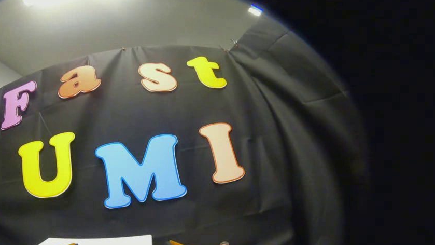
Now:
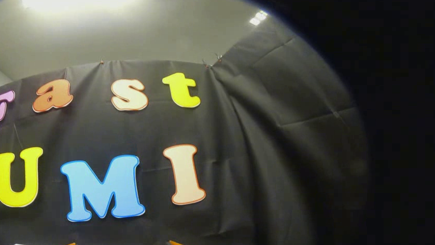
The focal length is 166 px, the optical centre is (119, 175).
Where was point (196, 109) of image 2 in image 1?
[224, 89]
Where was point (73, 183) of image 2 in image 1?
[110, 166]
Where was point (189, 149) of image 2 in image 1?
[224, 127]
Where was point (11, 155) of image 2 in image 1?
[39, 143]
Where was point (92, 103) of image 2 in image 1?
[120, 86]
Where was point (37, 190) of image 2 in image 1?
[70, 177]
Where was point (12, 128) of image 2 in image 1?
[38, 117]
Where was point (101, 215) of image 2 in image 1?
[142, 198]
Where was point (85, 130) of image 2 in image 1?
[118, 112]
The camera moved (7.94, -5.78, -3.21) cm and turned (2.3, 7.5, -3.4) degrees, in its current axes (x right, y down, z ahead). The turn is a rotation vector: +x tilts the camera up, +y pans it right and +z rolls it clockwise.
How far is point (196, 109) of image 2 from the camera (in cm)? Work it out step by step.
In image 1: (224, 89)
Lens distortion: too large to triangulate
Depth by eye: about 74.0 cm
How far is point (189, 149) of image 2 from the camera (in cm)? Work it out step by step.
In image 1: (224, 127)
Lens distortion: too large to triangulate
Depth by eye: about 72.4 cm
